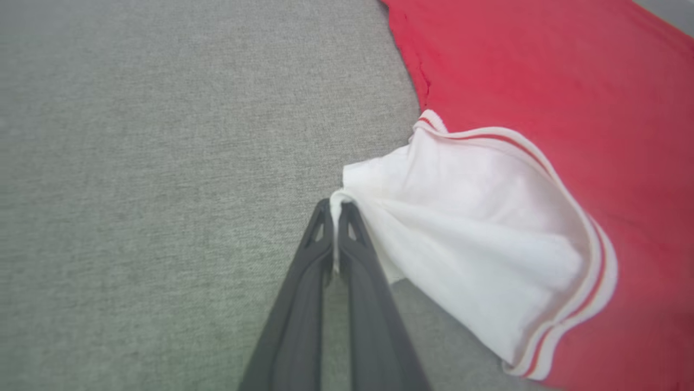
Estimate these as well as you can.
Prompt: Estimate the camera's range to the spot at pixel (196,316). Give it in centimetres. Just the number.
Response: 10.8

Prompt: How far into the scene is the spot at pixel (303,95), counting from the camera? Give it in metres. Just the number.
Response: 0.165

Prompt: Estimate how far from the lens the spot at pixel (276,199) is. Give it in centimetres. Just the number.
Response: 13.2

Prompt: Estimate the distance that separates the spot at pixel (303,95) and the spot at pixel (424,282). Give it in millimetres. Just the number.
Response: 125

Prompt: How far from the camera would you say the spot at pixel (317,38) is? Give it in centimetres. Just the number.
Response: 19.5

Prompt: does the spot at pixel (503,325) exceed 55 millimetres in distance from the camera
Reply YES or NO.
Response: YES

